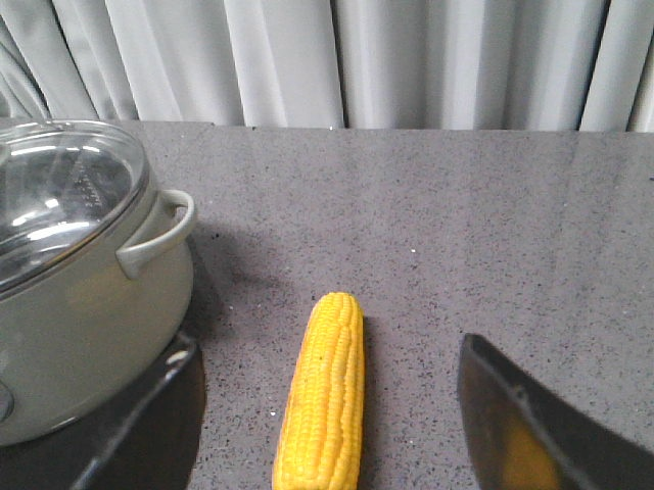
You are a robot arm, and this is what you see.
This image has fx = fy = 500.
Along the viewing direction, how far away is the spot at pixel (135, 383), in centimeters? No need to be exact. Looks like 9 centimeters.
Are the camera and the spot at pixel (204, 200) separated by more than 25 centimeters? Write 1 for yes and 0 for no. 1
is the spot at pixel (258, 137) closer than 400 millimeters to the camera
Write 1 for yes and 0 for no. 0
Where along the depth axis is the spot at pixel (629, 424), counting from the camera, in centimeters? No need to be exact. About 32 centimeters from the camera.
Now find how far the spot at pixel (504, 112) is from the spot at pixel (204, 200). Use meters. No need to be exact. The distance is about 0.40 meters.
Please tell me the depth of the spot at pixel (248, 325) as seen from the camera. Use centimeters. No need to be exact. Around 42 centimeters.
